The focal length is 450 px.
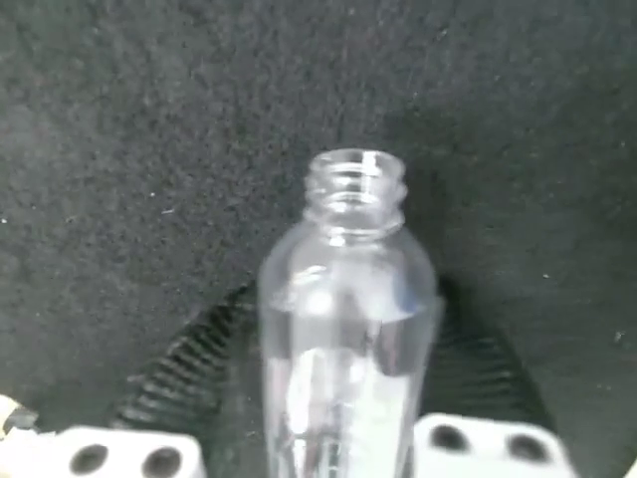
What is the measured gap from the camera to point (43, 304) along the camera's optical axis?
15.0 centimetres

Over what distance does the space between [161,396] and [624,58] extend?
117 mm

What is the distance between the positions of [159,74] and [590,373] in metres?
0.15

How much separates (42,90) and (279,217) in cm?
6.7

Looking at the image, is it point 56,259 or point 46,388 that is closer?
point 56,259

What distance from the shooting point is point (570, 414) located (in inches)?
5.71

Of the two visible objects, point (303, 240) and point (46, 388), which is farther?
point (46, 388)

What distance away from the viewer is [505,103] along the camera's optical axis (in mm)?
102

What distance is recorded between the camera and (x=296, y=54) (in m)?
0.10

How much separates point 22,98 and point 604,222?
15.0 cm

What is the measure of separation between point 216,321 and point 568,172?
0.09m

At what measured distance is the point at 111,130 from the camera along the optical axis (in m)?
0.12

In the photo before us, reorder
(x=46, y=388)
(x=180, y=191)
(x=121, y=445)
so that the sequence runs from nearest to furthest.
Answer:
1. (x=121, y=445)
2. (x=180, y=191)
3. (x=46, y=388)

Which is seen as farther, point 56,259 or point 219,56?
point 56,259

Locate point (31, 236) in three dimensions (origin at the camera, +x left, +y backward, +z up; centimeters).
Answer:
(8.5, -13.7, 0.0)

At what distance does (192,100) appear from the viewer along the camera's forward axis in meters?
0.11

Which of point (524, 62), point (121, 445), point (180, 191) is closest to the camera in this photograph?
point (121, 445)

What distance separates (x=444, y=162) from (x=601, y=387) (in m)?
0.09

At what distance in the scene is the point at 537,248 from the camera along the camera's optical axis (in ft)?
0.39

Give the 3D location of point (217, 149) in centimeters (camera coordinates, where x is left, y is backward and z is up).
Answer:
(2.5, -11.6, 2.2)

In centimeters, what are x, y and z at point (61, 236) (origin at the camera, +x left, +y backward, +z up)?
(7.5, -13.6, 0.0)

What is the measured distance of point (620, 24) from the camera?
9.1 cm

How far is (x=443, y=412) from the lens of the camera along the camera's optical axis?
8.4 centimetres
